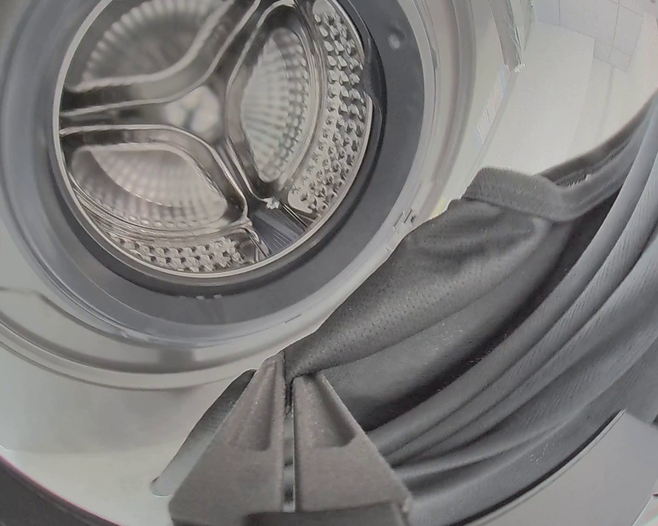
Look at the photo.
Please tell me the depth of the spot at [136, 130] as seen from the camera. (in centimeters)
24.8cm

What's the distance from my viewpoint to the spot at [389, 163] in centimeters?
24.0cm

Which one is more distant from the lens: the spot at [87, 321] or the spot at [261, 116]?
the spot at [261, 116]

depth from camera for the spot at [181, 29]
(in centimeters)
19.6cm

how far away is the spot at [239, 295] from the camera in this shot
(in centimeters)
25.0cm

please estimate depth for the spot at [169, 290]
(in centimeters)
19.5cm

